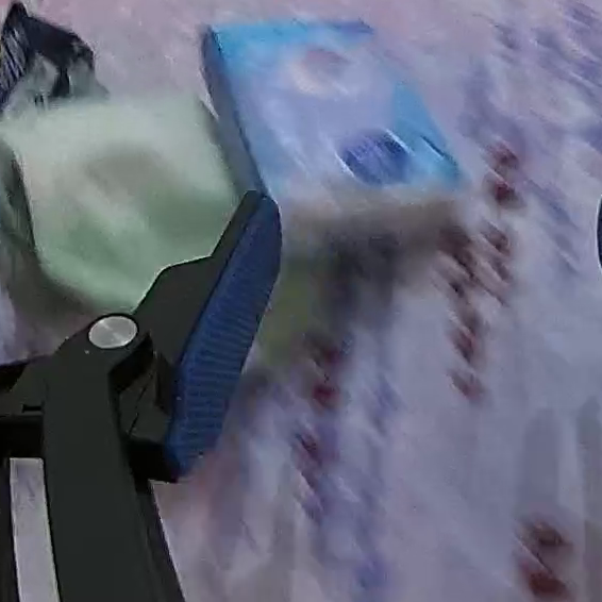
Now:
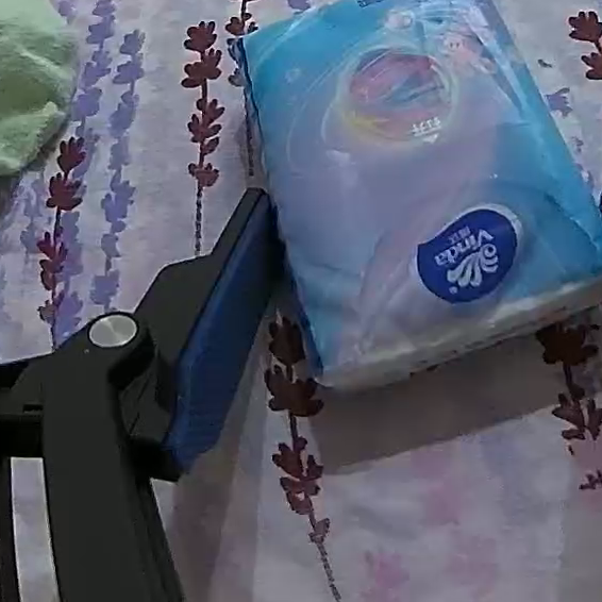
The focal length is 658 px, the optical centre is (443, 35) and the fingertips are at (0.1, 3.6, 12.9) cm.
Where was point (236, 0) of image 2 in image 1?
[493, 207]
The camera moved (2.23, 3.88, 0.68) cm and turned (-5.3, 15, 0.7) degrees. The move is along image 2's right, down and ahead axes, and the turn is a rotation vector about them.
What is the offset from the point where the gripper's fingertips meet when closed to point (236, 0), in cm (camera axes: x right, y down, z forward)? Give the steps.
Match in image 1: (493, 207)
Lens distortion: small
With the camera's turn undone = (493, 207) rotated by (5.3, -15, -0.7) degrees = (322, 145)
Disparity in y = 145 − 0 = 145 px
Pixels from centre = 145 − 35 = 110 px
Depth = (focal length × move down − pixels from centre × move ahead) ÷ disparity = (658 × 3.88 − 110 × 0.68) ÷ 145 = (2553.04 − 74.8) ÷ 145 = 2478.24 ÷ 145 = 17.1 cm
Right of the camera ≈ -5.6 cm
Down from the camera ≈ -0.9 cm
From the fingertips = (right, down, depth) − fingertips = (-5.6, -0.9, 17.1) − (0.1, 3.6, 12.9) = (-5.7, -4.5, 4.2) cm
Would closing now pinch that exact spot? no
